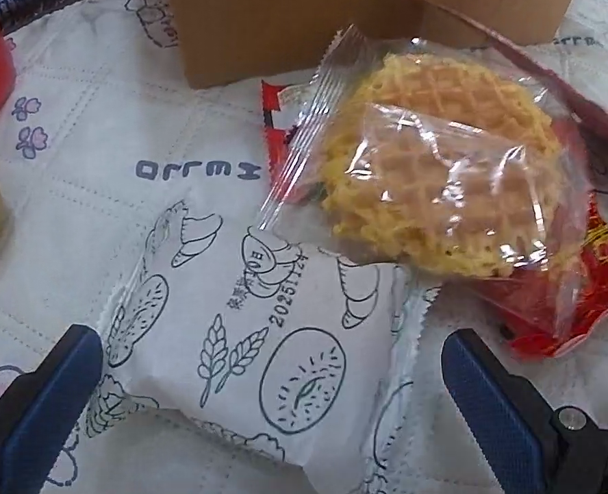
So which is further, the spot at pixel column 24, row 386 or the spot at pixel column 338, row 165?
spot at pixel column 338, row 165

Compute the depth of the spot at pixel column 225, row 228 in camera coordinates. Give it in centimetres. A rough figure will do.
12

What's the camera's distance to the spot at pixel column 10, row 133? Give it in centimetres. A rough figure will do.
17

